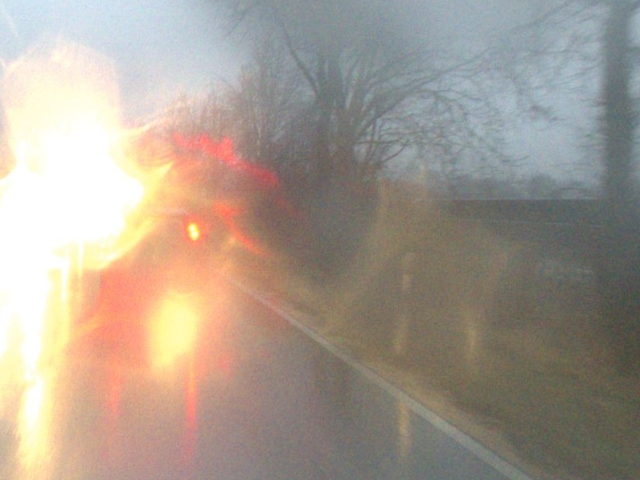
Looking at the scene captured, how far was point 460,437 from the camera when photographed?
923cm

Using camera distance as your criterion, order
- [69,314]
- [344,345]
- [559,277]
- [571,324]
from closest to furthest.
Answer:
[344,345], [69,314], [571,324], [559,277]

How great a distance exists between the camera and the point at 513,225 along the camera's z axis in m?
22.3

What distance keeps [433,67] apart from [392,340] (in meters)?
18.6

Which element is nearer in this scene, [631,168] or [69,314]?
[631,168]

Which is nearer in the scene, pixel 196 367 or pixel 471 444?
pixel 471 444

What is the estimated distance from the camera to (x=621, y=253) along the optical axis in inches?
554

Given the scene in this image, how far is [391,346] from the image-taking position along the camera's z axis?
46.0 feet

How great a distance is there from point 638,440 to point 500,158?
751 inches

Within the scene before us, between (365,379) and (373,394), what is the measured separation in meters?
0.32

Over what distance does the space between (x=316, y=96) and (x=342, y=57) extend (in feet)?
20.4

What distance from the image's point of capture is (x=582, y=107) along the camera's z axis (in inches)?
580

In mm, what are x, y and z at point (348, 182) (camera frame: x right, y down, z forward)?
(653, -1285, 30780)

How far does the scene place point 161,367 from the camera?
1834 cm

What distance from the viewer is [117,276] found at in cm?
1827

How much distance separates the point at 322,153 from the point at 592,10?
22.5m

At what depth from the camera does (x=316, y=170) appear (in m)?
36.9

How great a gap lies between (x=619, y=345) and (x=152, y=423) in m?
7.00

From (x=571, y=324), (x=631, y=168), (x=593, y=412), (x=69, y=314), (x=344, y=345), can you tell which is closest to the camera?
(x=593, y=412)

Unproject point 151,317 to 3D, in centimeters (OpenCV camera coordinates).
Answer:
(-239, 106, 1837)

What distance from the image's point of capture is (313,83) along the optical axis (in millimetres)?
36867

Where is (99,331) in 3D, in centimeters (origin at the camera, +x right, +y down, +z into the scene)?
(-312, 124, 1826)

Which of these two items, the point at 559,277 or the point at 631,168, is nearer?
the point at 631,168
